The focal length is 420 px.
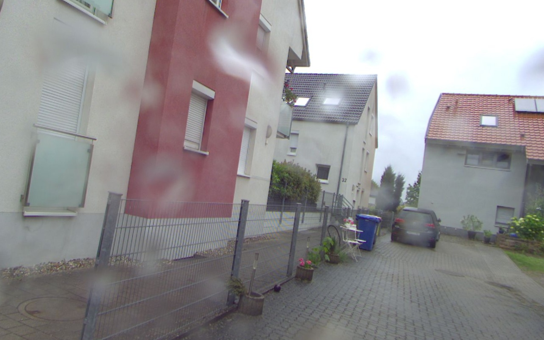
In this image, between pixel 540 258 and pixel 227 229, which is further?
pixel 540 258

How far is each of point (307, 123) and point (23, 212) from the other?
22.4m

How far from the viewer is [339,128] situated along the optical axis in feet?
85.0

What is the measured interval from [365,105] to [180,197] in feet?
72.5

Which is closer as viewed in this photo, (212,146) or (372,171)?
(212,146)

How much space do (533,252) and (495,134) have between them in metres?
8.86

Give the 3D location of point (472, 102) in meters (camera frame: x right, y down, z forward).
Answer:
(14.18, -4.61, 31.65)

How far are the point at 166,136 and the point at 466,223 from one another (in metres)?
24.7

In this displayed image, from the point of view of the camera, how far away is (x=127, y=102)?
22.5 ft

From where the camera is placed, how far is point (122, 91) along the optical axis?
671 cm

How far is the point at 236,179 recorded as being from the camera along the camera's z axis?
1001 cm

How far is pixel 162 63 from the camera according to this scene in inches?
279

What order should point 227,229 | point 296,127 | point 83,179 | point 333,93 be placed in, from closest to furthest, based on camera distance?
point 83,179, point 227,229, point 296,127, point 333,93

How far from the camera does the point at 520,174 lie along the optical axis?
26720 millimetres

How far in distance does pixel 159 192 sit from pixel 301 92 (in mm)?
23672

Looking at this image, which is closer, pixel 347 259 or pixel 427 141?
pixel 347 259

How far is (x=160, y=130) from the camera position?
7.01 meters

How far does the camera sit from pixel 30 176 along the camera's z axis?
202 inches

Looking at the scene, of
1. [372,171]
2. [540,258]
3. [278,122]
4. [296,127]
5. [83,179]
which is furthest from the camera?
[372,171]

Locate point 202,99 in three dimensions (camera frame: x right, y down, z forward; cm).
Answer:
(-143, -138, 840)

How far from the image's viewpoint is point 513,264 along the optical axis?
1684 cm

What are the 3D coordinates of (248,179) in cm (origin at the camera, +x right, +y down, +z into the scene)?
(-68, 27, 1197)

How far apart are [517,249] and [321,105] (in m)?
13.1
